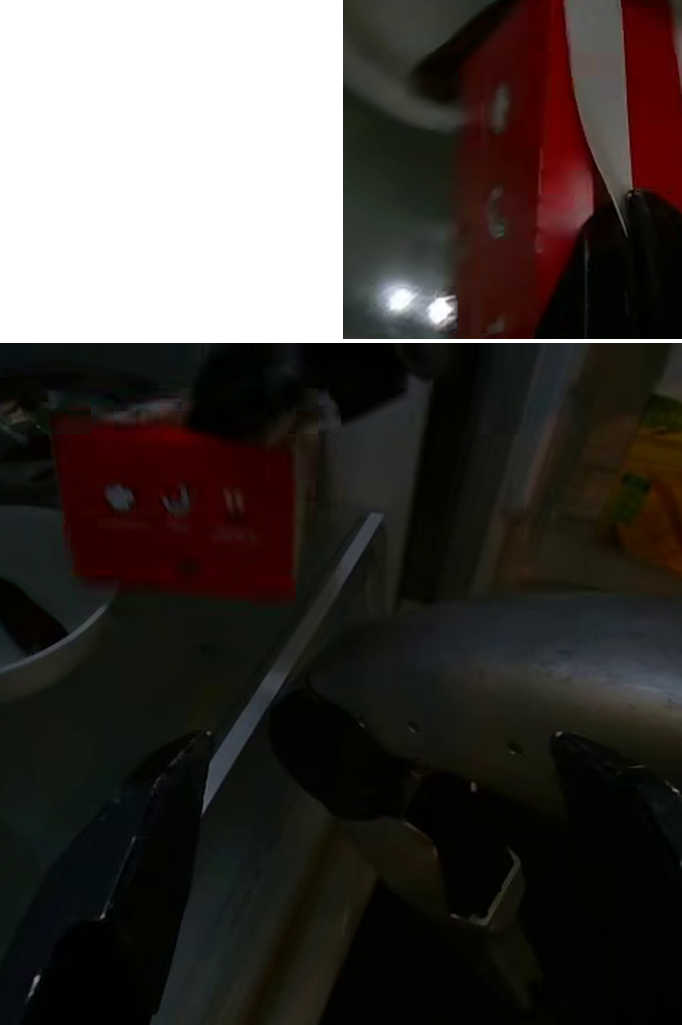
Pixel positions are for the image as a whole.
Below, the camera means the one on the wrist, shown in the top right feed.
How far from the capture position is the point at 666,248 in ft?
0.29

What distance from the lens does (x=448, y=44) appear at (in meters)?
0.27

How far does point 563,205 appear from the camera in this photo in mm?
111

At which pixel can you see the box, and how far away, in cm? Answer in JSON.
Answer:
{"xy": [589, 168], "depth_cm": 11.6}

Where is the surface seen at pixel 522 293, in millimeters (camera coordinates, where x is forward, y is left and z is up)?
(109, -2, -22)

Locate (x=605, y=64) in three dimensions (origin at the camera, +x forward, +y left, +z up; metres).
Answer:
(0.126, -0.020, 0.023)

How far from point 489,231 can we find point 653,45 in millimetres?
58

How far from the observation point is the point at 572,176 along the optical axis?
11.4cm

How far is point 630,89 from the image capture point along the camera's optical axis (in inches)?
5.01

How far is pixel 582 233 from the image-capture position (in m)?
0.10

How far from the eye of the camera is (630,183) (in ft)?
0.39

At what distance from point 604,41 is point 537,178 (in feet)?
0.12

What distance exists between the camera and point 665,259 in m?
0.09
